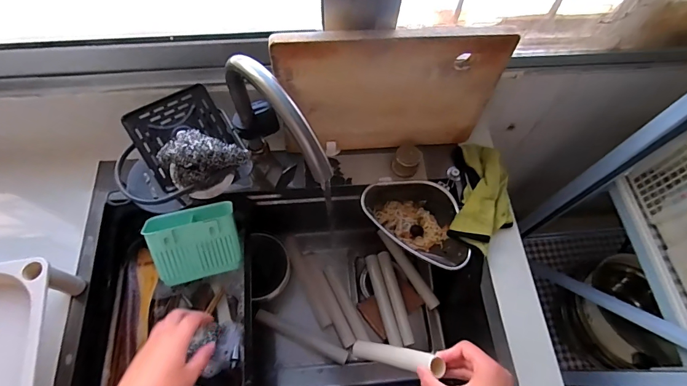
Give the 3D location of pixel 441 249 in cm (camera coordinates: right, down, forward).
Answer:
(18.7, 10.8, 72.0)

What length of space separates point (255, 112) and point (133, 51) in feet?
0.669

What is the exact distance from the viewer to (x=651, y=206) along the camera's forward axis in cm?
69.0

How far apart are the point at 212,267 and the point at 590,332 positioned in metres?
0.870

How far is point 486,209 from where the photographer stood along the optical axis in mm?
654

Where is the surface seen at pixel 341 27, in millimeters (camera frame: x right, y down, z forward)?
(-3, -232, 529)

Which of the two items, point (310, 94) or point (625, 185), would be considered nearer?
point (310, 94)

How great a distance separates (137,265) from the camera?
67.2 cm

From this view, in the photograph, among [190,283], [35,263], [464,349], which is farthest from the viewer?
[190,283]

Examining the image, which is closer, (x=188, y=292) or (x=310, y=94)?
(x=310, y=94)

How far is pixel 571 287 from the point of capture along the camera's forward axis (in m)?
0.921

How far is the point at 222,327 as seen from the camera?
2.067 ft

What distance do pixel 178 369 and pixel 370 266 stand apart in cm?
49.5

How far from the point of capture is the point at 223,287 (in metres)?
0.681

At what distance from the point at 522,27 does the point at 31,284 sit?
757 millimetres

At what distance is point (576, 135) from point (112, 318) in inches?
39.29

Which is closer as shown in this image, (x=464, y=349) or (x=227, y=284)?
(x=464, y=349)

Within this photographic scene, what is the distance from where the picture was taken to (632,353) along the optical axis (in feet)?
2.655

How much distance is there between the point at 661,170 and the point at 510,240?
0.291m

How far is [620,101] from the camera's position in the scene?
2.491ft

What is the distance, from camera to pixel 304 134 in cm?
38.8

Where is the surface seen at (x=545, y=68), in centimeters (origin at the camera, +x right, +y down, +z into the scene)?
(33.4, -20.6, 62.5)

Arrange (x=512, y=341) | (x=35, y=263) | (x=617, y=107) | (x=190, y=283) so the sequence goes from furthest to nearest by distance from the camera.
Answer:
(x=617, y=107)
(x=190, y=283)
(x=512, y=341)
(x=35, y=263)
